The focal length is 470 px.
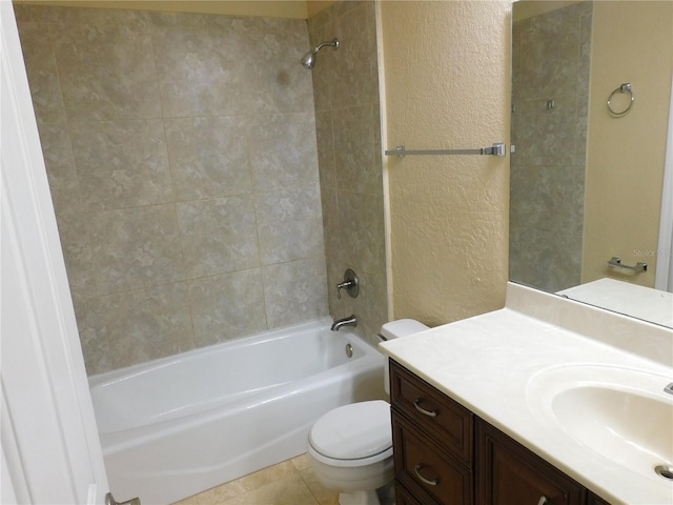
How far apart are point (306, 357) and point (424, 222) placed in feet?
4.35

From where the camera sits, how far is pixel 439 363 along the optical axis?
128cm

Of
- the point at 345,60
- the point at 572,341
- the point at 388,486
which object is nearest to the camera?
the point at 572,341

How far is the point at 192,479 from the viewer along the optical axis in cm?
212

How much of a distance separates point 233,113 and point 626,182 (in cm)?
196

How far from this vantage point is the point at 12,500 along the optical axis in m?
0.45

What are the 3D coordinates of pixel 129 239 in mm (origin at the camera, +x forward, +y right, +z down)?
(2465, -1077, -69)

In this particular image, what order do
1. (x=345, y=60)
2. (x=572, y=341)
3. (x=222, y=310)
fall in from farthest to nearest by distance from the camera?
1. (x=222, y=310)
2. (x=345, y=60)
3. (x=572, y=341)

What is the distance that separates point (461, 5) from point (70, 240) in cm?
204

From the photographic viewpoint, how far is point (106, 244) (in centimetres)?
242

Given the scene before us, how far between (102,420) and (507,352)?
2.08m

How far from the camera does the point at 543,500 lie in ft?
3.12

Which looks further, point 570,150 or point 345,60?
point 345,60

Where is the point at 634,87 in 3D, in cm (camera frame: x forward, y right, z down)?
(118, 75, -41)

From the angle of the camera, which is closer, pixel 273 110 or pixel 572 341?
pixel 572 341

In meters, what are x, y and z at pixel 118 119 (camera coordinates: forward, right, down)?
(2.34, -1.08, -0.66)

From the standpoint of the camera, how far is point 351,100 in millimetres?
2369

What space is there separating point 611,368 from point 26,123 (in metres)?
1.33

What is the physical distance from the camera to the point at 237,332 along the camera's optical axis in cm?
284

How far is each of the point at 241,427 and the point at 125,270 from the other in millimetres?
1030

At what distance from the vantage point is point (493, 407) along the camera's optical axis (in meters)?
1.06

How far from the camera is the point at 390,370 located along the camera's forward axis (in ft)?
4.66

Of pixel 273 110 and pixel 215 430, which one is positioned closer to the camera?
pixel 215 430
